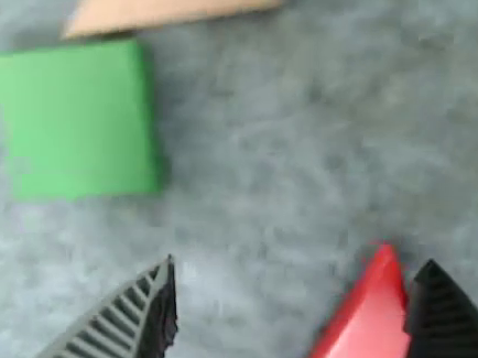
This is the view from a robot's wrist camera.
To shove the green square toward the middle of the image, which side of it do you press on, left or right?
left
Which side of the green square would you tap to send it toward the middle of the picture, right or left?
left
